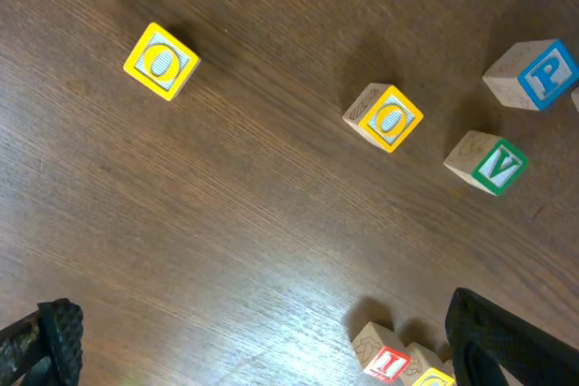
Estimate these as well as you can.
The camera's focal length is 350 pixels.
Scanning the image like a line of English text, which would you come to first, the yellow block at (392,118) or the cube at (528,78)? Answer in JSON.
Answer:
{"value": "the yellow block"}
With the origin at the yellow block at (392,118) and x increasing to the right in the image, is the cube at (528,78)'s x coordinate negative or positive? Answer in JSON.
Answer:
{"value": "positive"}
